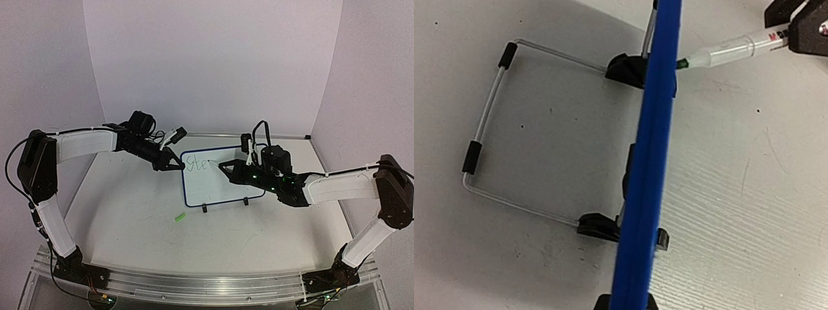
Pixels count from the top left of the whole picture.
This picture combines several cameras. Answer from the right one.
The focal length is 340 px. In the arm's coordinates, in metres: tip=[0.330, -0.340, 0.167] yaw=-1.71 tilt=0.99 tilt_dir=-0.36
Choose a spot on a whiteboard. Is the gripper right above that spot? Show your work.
Whiteboard: pixel (655, 130)
Going straight down, the gripper lands at: (562, 303)
Offset right in the image ≈ -0.011 m (measured parallel to the ground, though from here the point appears right of the landing spot)
Offset up in the image ≈ 0.030 m
Image right, in the arm's axes = (cos(yaw), sin(yaw)) = (cos(-1.71), sin(-1.71)) = (-0.139, -0.990)
Image up, in the arm's axes = (-sin(yaw), cos(yaw)) = (0.990, -0.139)
Move = offset right · image right + offset up · image up = -0.011 · (-0.139, -0.990) + 0.030 · (0.990, -0.139) = (0.031, 0.007) m
Goal = tip + move = (0.330, -0.340) + (0.031, 0.007) = (0.361, -0.333) m
Distance to move = √(0.031² + 0.007²) = 0.032 m
Lined up (within 0.02 m)? 0.032 ≥ 0.02, so no
